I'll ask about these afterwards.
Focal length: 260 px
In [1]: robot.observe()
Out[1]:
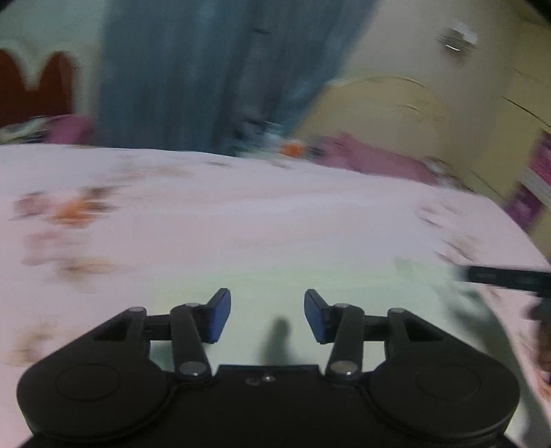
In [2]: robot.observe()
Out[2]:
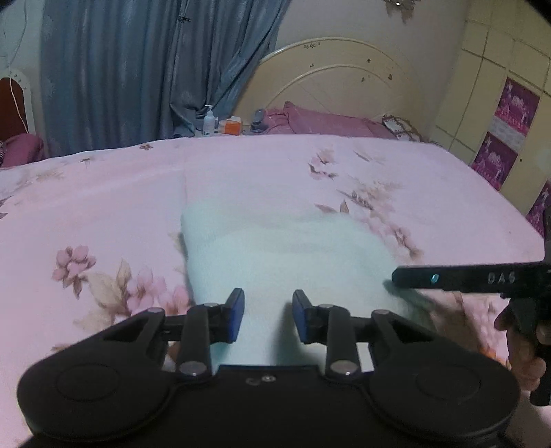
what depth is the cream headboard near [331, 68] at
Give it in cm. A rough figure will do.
141
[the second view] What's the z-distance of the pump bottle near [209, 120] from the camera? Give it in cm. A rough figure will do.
125
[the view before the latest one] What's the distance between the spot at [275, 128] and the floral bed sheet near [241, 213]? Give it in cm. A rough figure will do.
122
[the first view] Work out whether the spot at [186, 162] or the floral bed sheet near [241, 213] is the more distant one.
spot at [186, 162]
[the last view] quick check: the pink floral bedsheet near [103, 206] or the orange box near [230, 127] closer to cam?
pink floral bedsheet
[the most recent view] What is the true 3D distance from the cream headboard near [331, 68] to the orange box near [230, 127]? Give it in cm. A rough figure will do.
79
